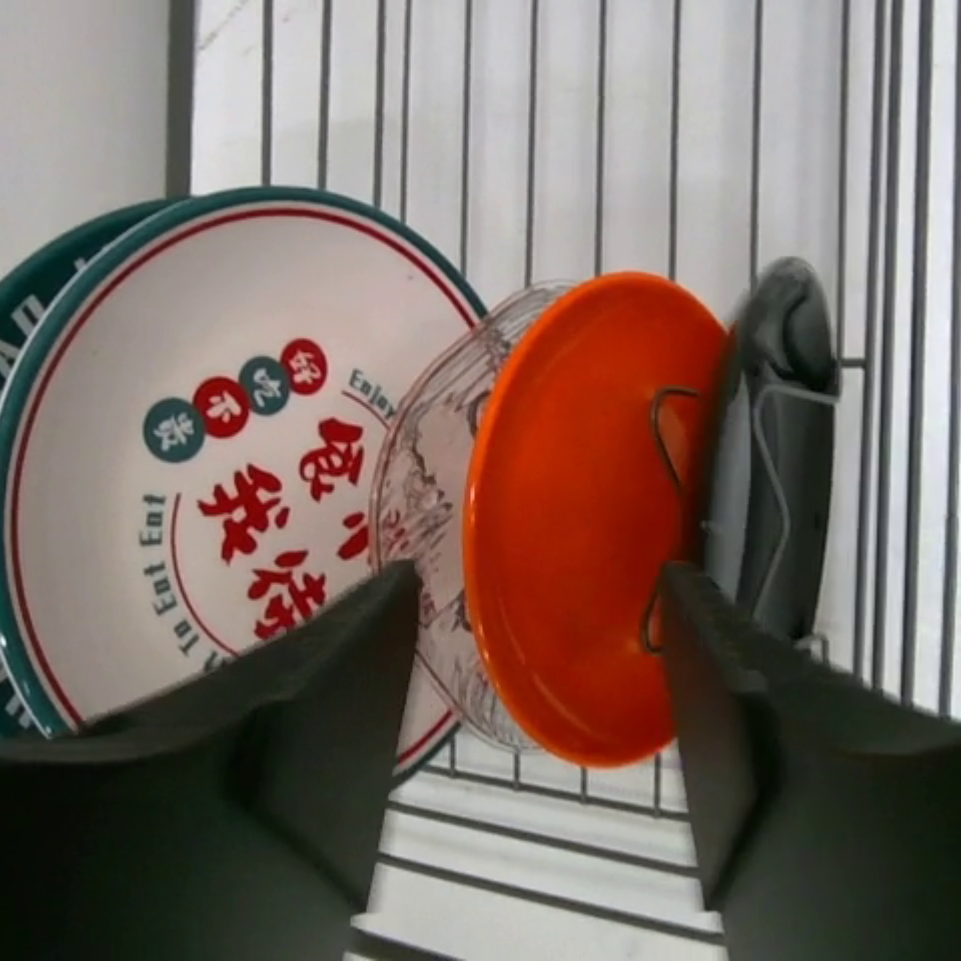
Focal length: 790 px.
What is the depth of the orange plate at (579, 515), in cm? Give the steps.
Actual span ~ 13.1 cm
Edges: (550, 752), (614, 274)
Span in pixels = sqrt((614 - 550)**2 + (752 - 274)**2) = 482 px
Depth = focal length * actual span / span in pixels = 790 * 13.1 / 482 = 21.5 cm
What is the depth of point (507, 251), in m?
0.341
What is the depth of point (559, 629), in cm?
21.1
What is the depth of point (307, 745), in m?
0.086
